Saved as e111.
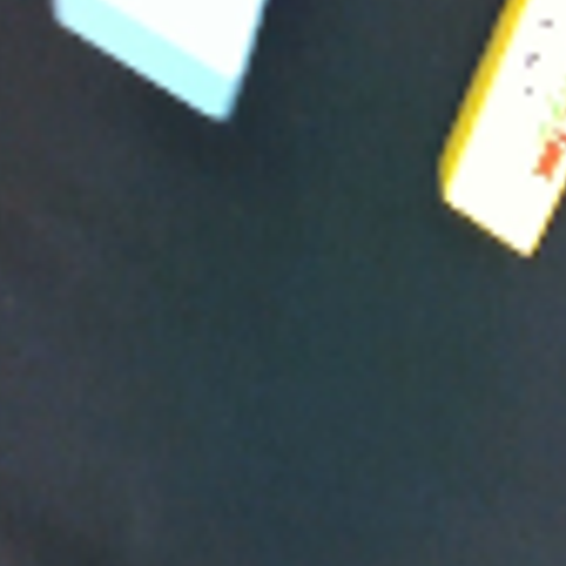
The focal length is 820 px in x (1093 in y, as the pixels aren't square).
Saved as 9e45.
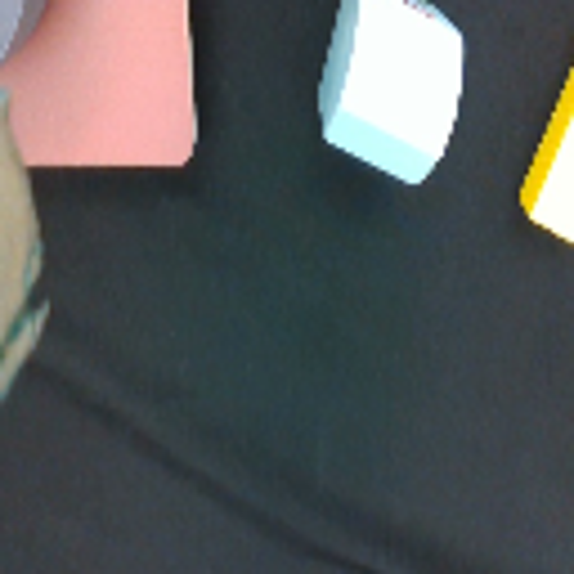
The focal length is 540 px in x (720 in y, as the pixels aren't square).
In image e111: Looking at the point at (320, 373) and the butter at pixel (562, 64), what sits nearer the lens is the butter at pixel (562, 64).
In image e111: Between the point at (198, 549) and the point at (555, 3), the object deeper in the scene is the point at (198, 549).
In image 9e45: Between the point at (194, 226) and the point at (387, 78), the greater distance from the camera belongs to the point at (194, 226).
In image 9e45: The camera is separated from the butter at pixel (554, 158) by 30 centimetres.
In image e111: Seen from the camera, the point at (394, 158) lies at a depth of 29 centimetres.
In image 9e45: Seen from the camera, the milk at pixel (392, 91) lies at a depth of 23 centimetres.
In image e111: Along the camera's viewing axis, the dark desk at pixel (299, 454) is 33 centimetres out.
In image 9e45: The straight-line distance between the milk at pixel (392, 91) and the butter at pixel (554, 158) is 12 centimetres.
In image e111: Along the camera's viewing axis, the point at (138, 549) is 35 centimetres out.
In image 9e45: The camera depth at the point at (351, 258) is 33 centimetres.
